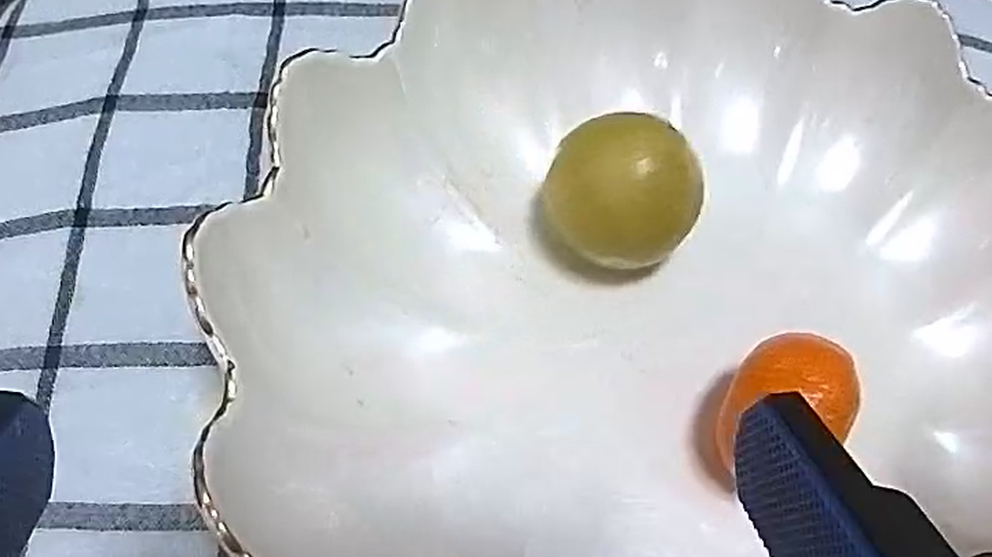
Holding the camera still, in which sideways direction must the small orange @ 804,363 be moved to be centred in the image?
Left
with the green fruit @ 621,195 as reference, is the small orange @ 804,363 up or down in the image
Down
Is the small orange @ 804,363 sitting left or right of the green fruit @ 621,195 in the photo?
Right
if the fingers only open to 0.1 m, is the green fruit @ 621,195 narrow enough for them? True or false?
True
